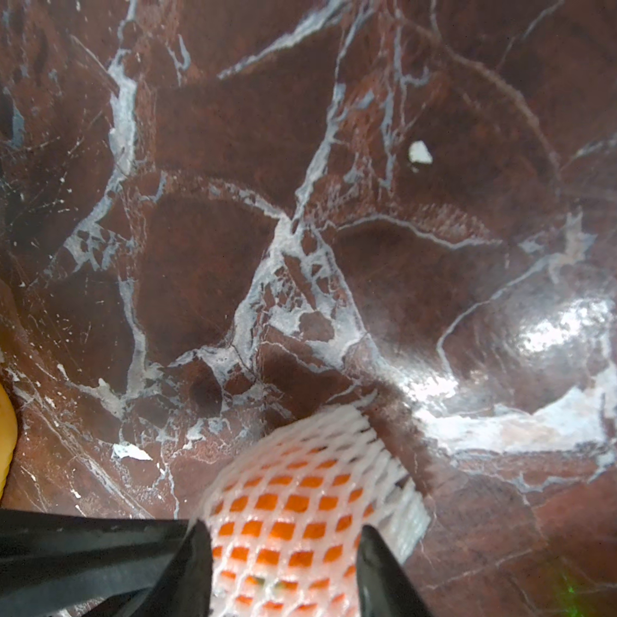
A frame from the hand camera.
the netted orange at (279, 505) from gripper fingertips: 3.1 cm.
